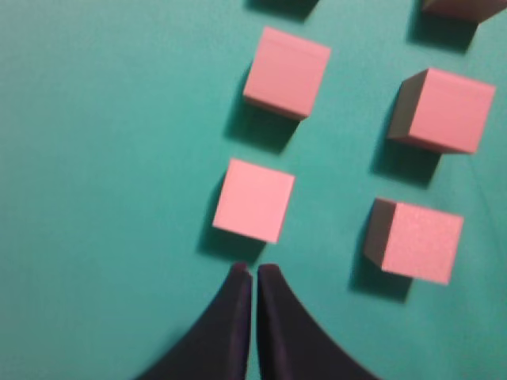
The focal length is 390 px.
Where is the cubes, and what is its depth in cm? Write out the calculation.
Location: (253, 200)
Opposite edges: (244, 235), (262, 167)
Span in pixels = sqrt((262 - 244)^2 + (235 - 167)^2) = 70 px
Physical span: about 3.1 cm
Distance = focal length * physical span / span in pixels = 390 * 3.1 / 70 = 17.3 cm
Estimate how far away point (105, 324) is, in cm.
20.3
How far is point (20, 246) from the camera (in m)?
0.201
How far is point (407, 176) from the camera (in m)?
0.195
